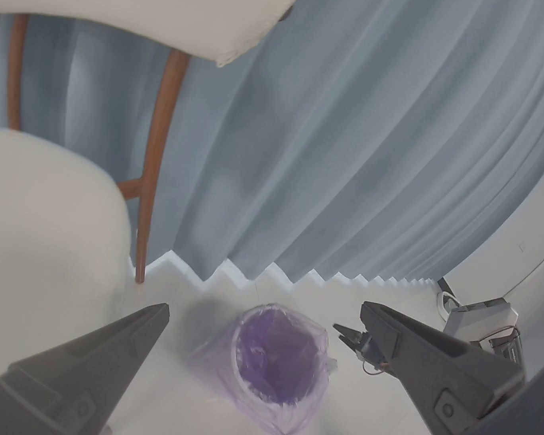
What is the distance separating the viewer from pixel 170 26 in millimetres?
128

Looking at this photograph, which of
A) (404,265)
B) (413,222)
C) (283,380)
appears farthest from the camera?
(404,265)

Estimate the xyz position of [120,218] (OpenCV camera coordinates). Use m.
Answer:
(-0.180, 0.004, 0.210)

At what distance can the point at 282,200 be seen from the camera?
1.780 feet

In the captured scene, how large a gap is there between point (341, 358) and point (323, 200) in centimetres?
65.4

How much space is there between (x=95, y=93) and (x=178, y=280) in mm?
561

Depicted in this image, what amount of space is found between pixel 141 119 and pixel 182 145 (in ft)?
0.466

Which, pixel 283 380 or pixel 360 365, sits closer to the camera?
pixel 283 380

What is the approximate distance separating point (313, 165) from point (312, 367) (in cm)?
46.4

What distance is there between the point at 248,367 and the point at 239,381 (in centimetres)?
3.6

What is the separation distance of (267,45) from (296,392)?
661mm

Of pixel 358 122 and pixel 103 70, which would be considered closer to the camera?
pixel 103 70

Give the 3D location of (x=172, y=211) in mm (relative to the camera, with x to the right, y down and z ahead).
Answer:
(-249, -14, 483)

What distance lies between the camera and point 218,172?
44.3 cm

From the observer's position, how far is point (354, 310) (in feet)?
3.072

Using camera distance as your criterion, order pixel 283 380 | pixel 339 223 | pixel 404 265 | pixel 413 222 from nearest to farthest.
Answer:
pixel 283 380 < pixel 339 223 < pixel 413 222 < pixel 404 265

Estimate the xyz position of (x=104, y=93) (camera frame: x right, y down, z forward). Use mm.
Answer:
(-300, -221, 263)

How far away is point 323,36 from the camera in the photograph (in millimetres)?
250

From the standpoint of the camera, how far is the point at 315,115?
321 mm

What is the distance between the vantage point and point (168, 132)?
0.263 meters

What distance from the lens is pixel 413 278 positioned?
1.437m

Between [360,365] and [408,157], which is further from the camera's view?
[360,365]

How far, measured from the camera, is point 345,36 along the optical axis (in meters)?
0.238
